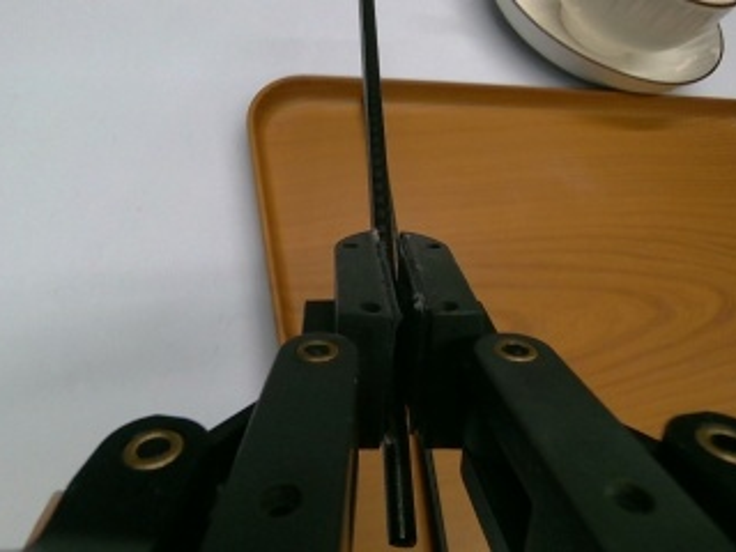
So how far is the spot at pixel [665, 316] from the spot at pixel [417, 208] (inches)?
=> roughly 5.6 inches
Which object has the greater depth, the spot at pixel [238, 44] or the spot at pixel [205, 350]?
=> The spot at pixel [238, 44].
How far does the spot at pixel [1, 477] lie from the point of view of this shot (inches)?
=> About 6.1 inches from the camera.
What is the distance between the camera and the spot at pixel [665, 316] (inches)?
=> Estimated at 10.3 inches.
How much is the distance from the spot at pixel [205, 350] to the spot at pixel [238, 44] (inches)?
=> Around 6.7 inches, point to point.
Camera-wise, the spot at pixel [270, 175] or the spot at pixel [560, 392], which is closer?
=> The spot at pixel [560, 392] is closest.
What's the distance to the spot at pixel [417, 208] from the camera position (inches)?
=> 9.7 inches from the camera.
